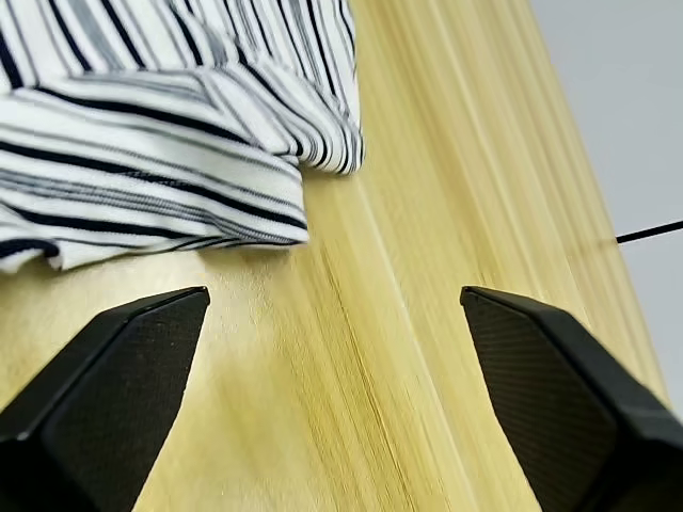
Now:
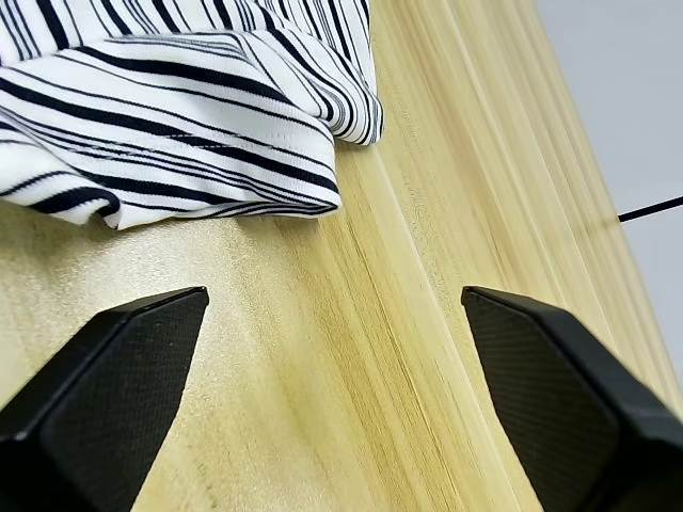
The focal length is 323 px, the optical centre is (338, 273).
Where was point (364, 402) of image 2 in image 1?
[326, 438]
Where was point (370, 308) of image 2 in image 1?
[340, 339]
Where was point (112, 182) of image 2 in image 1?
[60, 221]
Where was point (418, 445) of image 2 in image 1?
[383, 482]
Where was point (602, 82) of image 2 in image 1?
[605, 101]
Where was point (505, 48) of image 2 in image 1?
[504, 67]
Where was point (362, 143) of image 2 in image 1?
[340, 172]
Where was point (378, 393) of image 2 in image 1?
[342, 428]
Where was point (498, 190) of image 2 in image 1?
[487, 213]
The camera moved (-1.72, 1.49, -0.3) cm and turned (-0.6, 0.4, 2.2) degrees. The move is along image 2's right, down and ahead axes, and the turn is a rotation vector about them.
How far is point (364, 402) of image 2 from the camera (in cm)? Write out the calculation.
Match in image 1: (326, 438)
Lens distortion: small
Without the rotation = (326, 438) rotated by (0.6, -0.4, -2.2) degrees = (330, 434)
Disparity in x = 330 - 364 = -34 px
Pixels from centre = 330 - 338 = -8 px
Depth = (focal length × move right - pixels from centre × move ahead) / disparity = (323 × (-1.72) - (-8) × (-0.3)) / (-34) = (-555.56 - 2.4) / (-34) = -557.96 / (-34) = 16.4 cm
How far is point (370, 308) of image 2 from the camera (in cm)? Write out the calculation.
Match in image 1: (340, 339)
Lens distortion: small
Without the rotation = (340, 339) rotated by (0.6, -0.4, -2.2) degrees = (340, 335)
Disparity in x = 340 - 370 = -30 px
Pixels from centre = 340 - 338 = 2 px
Depth = (focal length × move right - pixels from centre × move ahead) / disparity = (323 × (-1.72) - 2 × (-0.3)) / (-30) = (-555.56 - (-0.6)) / (-30) = -554.96 / (-30) = 18.5 cm
